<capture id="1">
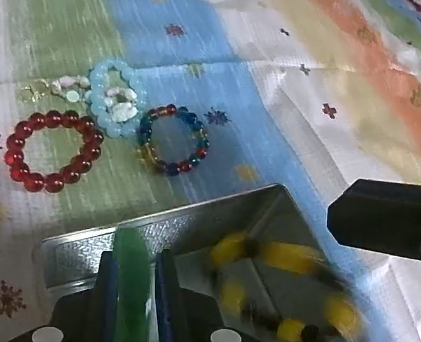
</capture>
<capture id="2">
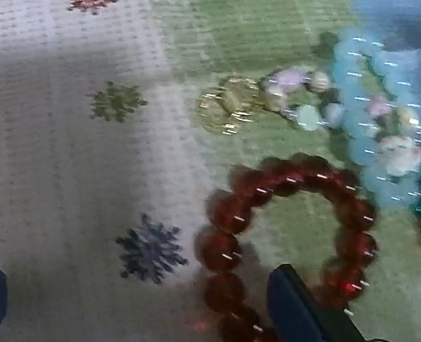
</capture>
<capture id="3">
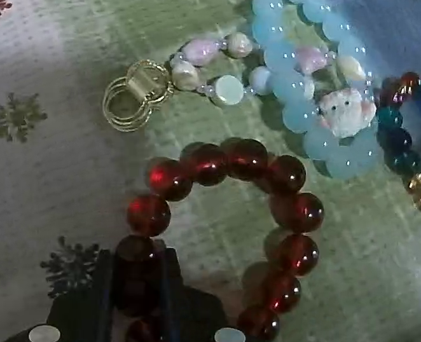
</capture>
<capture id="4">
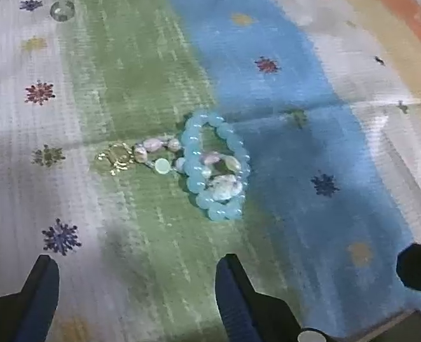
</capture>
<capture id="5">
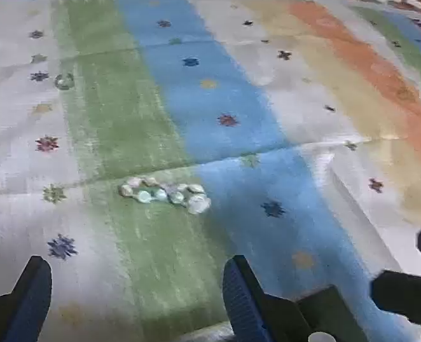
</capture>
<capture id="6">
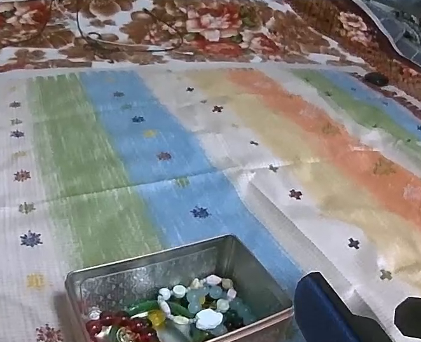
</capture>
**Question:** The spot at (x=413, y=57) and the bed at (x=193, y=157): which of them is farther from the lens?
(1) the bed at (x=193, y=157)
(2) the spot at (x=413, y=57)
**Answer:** 2

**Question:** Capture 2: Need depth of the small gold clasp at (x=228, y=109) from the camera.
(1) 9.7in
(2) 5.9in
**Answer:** 2

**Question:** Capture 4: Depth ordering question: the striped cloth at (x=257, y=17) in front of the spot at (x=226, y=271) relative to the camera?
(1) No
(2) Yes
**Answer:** 1

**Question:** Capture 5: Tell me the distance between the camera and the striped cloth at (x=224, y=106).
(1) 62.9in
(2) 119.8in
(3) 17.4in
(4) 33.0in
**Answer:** 3

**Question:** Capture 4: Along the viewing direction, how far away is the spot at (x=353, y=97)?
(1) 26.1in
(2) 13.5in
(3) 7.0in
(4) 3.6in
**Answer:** 2

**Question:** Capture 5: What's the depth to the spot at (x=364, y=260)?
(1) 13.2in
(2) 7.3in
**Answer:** 1

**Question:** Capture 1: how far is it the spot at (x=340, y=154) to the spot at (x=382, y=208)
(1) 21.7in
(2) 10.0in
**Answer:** 2

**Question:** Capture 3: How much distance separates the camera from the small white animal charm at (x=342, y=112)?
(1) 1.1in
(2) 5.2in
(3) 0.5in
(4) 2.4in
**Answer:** 2

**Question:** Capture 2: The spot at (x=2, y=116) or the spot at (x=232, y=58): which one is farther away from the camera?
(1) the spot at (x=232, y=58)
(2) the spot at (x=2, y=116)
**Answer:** 1

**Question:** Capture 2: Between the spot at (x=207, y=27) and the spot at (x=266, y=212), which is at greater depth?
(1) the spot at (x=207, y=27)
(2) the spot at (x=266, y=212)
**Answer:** 1

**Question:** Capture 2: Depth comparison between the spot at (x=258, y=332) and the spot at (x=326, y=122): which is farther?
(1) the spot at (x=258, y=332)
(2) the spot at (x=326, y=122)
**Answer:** 2

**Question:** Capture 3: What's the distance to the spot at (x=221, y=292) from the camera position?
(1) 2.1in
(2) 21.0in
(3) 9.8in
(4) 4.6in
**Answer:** 4

